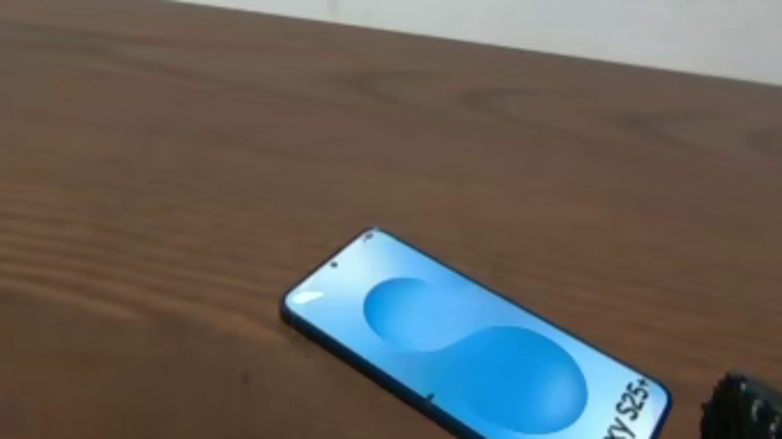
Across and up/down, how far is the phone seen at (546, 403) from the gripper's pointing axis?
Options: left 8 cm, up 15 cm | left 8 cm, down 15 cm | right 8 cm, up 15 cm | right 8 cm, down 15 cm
right 8 cm, down 15 cm

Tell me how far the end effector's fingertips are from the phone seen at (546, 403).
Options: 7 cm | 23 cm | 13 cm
23 cm

